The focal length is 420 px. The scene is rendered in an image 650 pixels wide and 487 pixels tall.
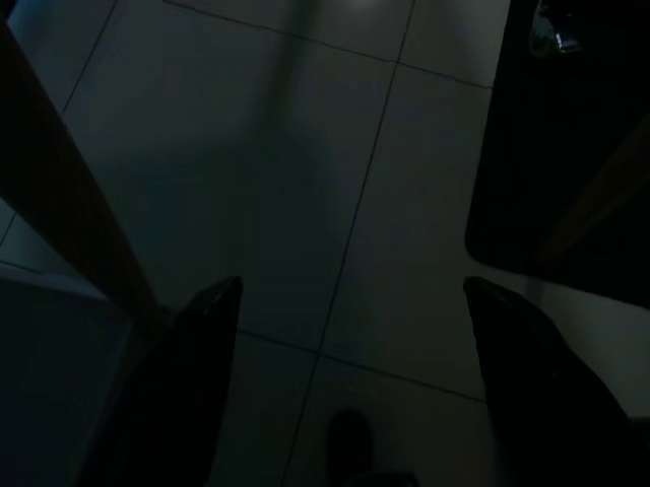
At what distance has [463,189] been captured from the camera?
0.742m

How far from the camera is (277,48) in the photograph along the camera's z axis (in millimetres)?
817

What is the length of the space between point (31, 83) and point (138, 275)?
10.39 inches

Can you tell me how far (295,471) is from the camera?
60.6 centimetres

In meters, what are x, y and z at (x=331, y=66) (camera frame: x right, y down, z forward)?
(0.006, -0.344, 0.806)

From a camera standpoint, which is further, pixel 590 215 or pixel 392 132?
pixel 392 132

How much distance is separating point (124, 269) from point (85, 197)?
4.80 inches

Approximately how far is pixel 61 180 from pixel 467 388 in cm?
60.8

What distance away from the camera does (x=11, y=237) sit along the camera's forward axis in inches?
27.30

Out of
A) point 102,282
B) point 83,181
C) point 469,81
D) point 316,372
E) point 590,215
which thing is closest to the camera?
point 83,181

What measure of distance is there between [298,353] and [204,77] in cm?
55.1

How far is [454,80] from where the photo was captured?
2.644ft

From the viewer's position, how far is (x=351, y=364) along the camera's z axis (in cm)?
64.8

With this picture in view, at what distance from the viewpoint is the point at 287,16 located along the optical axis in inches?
32.86

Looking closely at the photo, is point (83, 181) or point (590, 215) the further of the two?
point (590, 215)

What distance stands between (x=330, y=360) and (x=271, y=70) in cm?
55.5

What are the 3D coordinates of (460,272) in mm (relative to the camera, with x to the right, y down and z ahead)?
(223, 51, 701)

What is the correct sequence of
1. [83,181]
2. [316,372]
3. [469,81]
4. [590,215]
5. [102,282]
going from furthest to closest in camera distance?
1. [469,81]
2. [316,372]
3. [590,215]
4. [102,282]
5. [83,181]

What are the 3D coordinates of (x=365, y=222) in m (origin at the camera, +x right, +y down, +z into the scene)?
(0.063, -0.034, 0.717)

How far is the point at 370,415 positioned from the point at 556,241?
1.250ft

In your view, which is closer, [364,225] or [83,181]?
[83,181]

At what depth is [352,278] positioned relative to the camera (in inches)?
27.11

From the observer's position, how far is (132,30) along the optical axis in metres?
0.812
